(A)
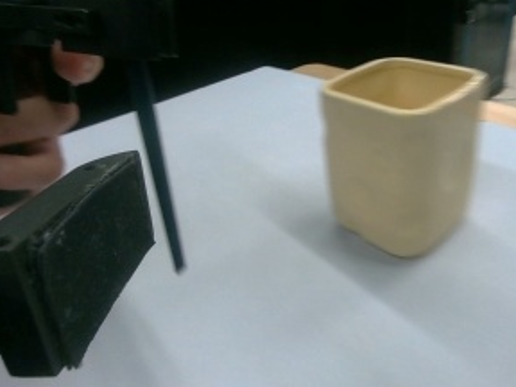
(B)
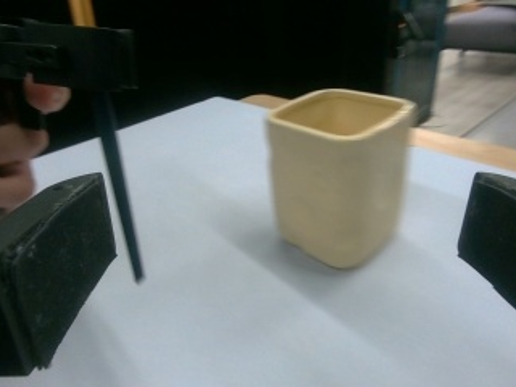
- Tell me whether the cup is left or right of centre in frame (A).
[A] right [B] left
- A
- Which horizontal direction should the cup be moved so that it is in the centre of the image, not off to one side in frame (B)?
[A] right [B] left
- B
